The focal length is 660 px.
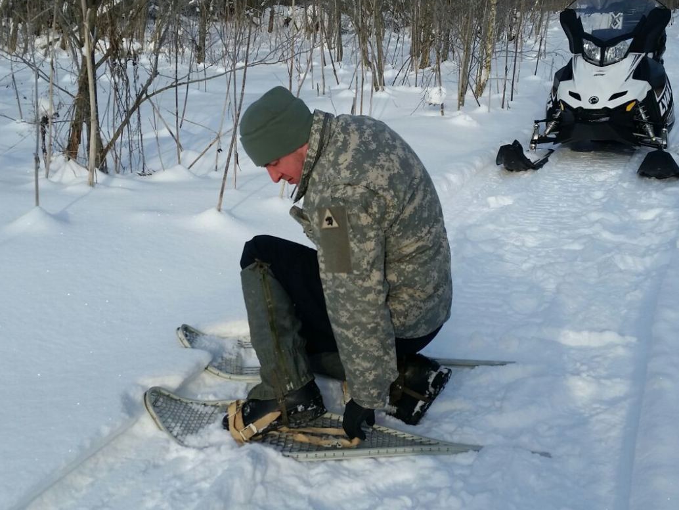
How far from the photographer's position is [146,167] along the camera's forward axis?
5.20 m

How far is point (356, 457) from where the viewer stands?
200 centimetres

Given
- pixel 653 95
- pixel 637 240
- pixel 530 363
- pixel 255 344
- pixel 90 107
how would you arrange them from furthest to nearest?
1. pixel 653 95
2. pixel 90 107
3. pixel 637 240
4. pixel 530 363
5. pixel 255 344

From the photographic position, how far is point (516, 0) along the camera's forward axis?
1094cm

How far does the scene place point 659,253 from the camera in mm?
3404

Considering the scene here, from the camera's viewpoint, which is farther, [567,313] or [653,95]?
[653,95]

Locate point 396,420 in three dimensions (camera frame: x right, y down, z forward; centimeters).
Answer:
(19, 56, 225)

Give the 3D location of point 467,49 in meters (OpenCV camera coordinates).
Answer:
(1.43, -2.29, 7.44)

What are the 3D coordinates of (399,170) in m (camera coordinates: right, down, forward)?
(0.16, -0.22, 1.77)

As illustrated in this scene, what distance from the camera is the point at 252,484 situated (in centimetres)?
189

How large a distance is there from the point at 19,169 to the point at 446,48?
6.45 metres

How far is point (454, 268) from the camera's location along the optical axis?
3401mm

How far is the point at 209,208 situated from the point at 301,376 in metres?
2.18

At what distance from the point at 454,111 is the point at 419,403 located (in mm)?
6132

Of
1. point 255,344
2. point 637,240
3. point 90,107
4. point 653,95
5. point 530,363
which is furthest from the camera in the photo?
point 653,95

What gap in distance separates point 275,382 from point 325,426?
0.23m

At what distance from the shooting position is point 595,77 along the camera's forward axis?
518cm

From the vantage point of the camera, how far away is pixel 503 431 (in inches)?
83.8

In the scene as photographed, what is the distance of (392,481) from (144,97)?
11.0ft

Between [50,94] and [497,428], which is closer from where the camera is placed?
[497,428]

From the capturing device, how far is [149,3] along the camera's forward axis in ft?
17.0

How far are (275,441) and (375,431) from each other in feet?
1.05

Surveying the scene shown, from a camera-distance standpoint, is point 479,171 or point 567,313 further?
point 479,171
